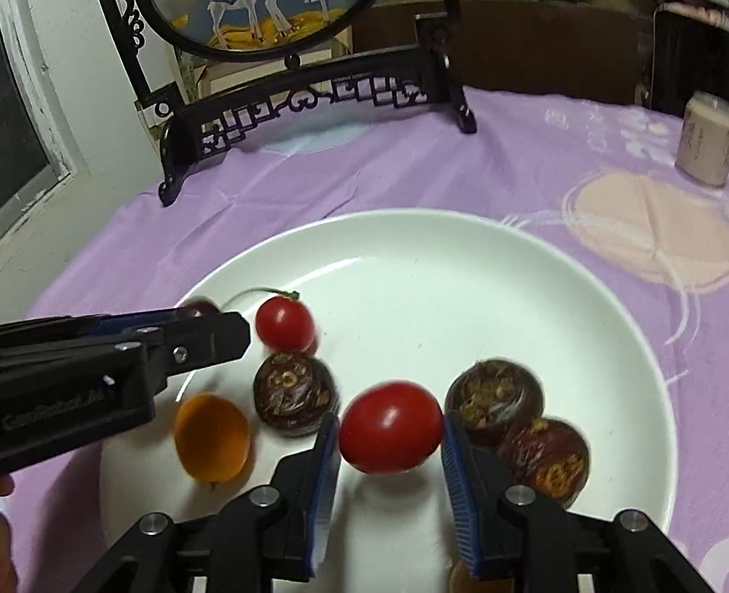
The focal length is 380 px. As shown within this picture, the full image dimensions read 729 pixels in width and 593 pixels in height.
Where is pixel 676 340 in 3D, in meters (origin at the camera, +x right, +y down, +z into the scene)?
(0.173, 0.021, 0.160)

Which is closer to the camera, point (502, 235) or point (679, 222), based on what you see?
point (502, 235)

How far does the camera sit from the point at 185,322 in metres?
0.12

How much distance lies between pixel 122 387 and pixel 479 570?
82mm

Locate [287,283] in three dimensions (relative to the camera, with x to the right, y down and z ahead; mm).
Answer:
(-47, -8, 228)

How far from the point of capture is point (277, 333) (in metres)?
0.18

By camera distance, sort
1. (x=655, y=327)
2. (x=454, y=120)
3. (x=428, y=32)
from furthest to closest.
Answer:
(x=454, y=120) > (x=428, y=32) > (x=655, y=327)

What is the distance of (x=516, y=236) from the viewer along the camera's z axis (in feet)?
0.63

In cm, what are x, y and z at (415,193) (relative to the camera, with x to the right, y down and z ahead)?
(4.1, -8.4, 30.5)

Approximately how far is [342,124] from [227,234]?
24.1cm

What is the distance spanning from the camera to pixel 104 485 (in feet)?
0.43

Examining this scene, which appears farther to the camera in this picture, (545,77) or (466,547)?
(545,77)

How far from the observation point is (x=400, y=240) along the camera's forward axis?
0.22 meters

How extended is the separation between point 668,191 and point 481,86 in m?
0.84

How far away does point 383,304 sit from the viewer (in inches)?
8.35

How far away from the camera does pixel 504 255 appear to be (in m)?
0.20

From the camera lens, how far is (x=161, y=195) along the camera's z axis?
423 mm

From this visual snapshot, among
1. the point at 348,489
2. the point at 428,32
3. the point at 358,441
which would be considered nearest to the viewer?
the point at 358,441

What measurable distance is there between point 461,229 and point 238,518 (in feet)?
0.61

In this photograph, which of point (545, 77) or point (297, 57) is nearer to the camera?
point (297, 57)

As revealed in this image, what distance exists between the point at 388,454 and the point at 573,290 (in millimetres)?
124

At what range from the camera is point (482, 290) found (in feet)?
0.65

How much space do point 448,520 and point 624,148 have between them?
406 millimetres
